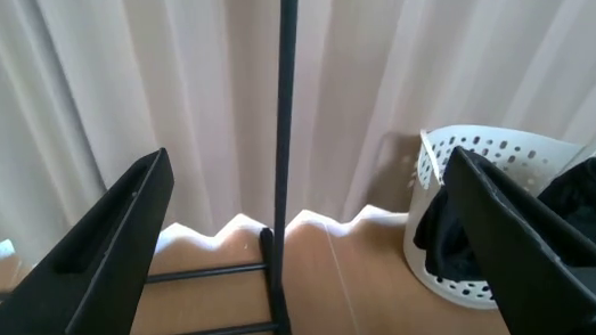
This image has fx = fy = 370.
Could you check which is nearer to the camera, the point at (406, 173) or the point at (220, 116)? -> the point at (220, 116)
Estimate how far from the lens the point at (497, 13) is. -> 77.7 centimeters
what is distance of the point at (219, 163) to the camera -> 91.8 centimeters
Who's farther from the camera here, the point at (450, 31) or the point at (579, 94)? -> the point at (579, 94)
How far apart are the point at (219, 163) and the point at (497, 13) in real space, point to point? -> 68.0 centimeters
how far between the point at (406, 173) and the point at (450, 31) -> 40.3 centimeters
